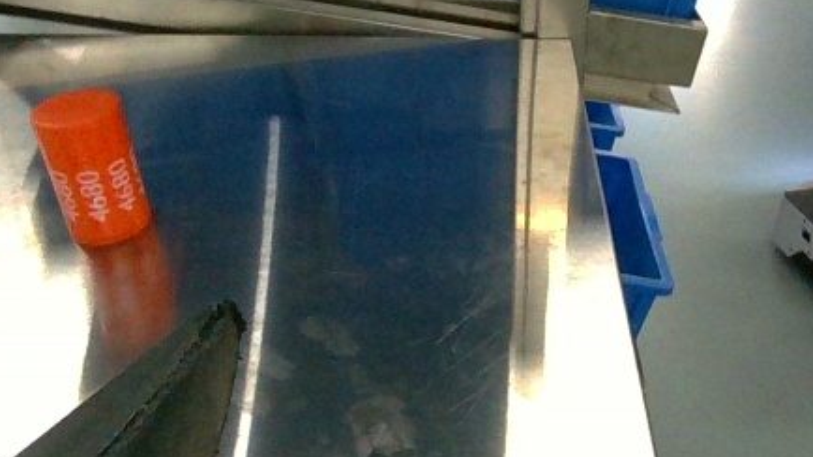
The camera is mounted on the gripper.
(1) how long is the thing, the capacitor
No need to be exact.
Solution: 0.09 meters
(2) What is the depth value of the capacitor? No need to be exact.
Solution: 0.42 meters
